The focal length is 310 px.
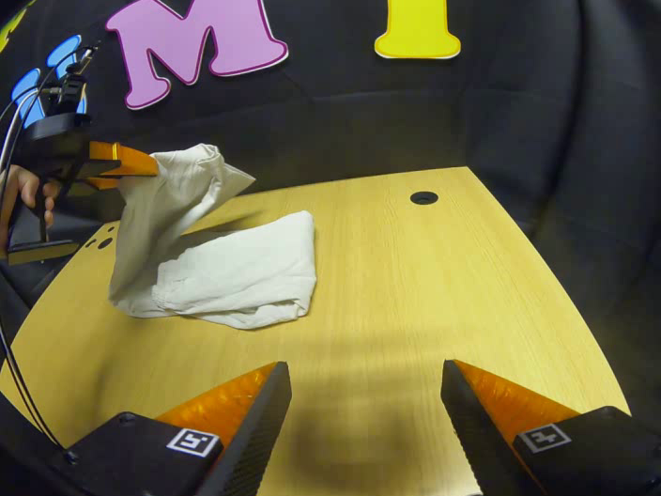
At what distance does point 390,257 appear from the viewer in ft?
1.470

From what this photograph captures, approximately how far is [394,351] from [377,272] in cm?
14.8

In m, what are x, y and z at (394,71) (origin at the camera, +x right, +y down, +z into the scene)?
(0.114, -0.381, 0.472)

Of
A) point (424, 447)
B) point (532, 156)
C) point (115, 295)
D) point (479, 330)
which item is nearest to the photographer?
point (424, 447)

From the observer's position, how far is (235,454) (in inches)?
2.82

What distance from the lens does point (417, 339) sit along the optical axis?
0.317 m

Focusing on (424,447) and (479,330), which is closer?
(424,447)

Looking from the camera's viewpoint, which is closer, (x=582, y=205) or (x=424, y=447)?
(x=424, y=447)

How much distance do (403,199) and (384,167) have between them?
0.440 feet

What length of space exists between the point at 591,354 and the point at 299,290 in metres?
0.376

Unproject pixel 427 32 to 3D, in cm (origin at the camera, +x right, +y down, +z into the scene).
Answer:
(16.4, -44.7, 39.2)

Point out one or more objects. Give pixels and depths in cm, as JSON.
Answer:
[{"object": "wooden table", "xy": [407, 306], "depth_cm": 36.1}]

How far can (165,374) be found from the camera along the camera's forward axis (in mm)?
329

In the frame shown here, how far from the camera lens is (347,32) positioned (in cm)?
40.6

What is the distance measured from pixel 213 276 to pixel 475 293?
0.371m

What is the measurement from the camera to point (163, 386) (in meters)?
0.310

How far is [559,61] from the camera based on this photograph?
0.369 metres

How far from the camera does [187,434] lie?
72 millimetres
